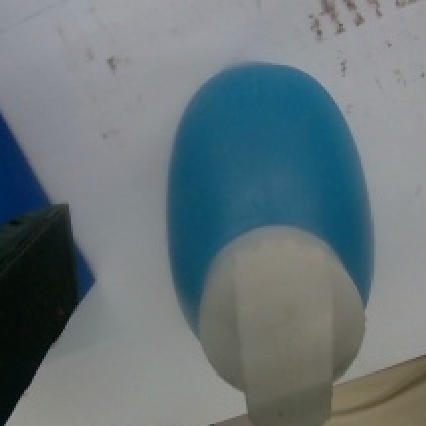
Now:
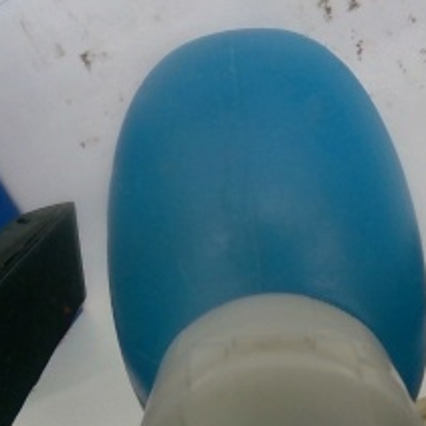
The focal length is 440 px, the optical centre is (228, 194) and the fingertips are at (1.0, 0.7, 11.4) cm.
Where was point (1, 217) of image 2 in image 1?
[30, 195]
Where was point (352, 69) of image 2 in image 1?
[333, 93]
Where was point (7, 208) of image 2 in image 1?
[35, 188]
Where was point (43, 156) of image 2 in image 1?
[69, 144]
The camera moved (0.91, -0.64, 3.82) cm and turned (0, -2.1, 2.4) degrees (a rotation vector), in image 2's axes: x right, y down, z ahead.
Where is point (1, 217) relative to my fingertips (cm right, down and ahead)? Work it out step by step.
In image 1: (30, 195)
Lens distortion: small
Corrected for the turn = (30, 195) rotated by (0, 2.1, -2.4) degrees = (49, 203)
Shift in x = 49 - 1 = 48 px
Pixels from centre = 49 - 228 = -179 px
Depth = (focal length * move right - pixels from centre * move ahead) / shift = (440 * 0.91 - (-179) * 3.82) / 48 = (400.4 - (-683.78)) / 48 = 1084.18 / 48 = 22.6 cm
Right of the camera = (x - centre x) * depth / focal length = (1 - 228) * 22.6 / 440 = -11.7 cm
Down from the camera = (y - centre y) * depth / focal length = (217 - 194) * 22.6 / 440 = 1.2 cm
From the fingertips = (right, down, depth) - fingertips = (-11.7, 1.2, 22.6) - (1.0, 0.7, 11.4) = (-12.7, 0.5, 11.2) cm
Would the fingertips close on that exact spot? no
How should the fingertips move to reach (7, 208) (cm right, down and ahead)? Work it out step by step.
In image 1: (35, 188)
Lens distortion: small
Corrected for the turn = (35, 188) rotated by (0, 2.1, -2.4) degrees = (54, 196)
Shift in x = 54 - 7 = 47 px
Pixels from centre = 54 - 228 = -174 px
Depth = (focal length * move right - pixels from centre * move ahead) / shift = (440 * 0.91 - (-174) * 3.82) / 47 = (400.4 - (-664.68)) / 47 = 1065.08 / 47 = 22.7 cm
Right of the camera ≈ -11.6 cm
Down from the camera ≈ 0.7 cm
From the fingertips = (right, down, depth) - fingertips = (-11.6, 0.7, 22.7) - (1.0, 0.7, 11.4) = (-12.6, 0.0, 11.3) cm
Would the fingertips close on that exact spot? no
